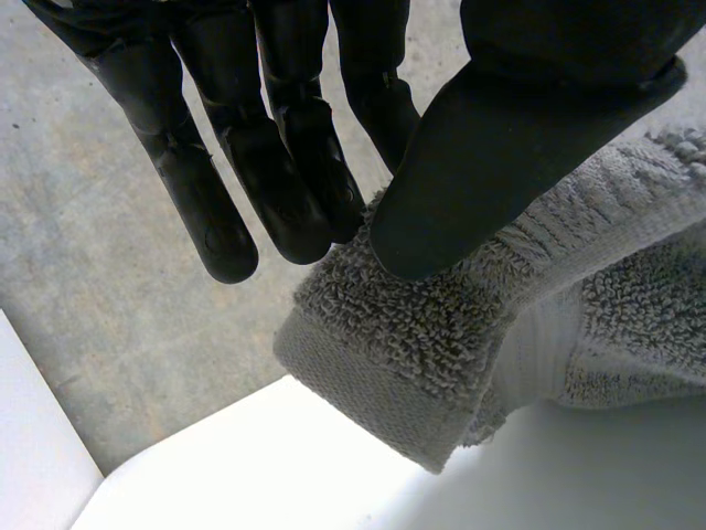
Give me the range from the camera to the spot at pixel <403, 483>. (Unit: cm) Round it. 30 centimetres
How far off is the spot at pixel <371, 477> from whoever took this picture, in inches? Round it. 13 inches
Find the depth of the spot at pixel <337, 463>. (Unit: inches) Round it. 14 inches
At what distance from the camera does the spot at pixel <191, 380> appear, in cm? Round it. 63 centimetres
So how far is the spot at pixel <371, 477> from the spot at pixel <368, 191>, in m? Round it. 0.44 metres
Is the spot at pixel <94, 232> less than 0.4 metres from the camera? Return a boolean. False
